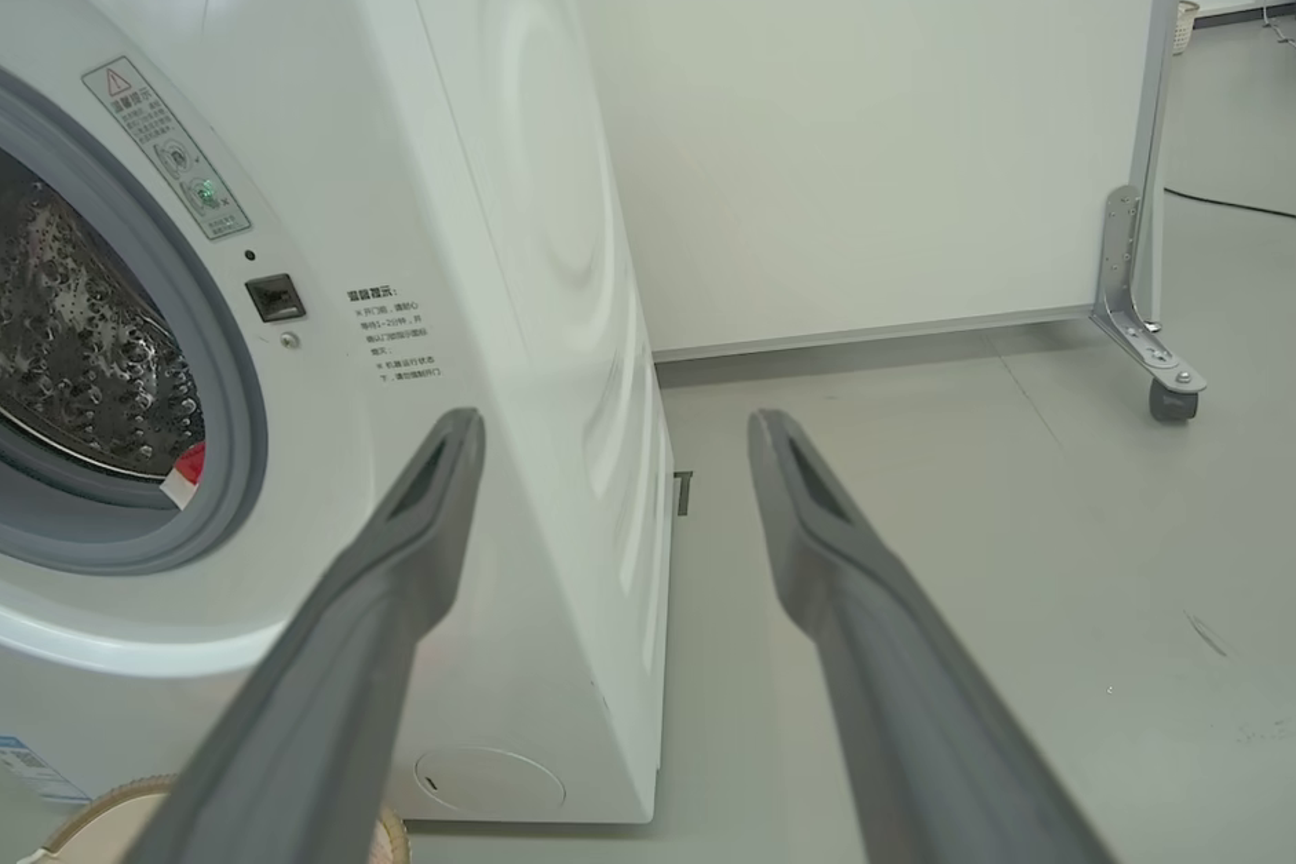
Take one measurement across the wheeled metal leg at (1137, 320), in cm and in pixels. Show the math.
Physical size ≈ 25.6 cm
Edge pixels: (1104, 222), (1172, 420)
Size in pixels = √((1172 - 1104)² + (420 - 222)²) = 209 px
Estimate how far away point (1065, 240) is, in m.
0.828
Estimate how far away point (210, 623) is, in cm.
45.8
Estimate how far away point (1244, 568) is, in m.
0.590
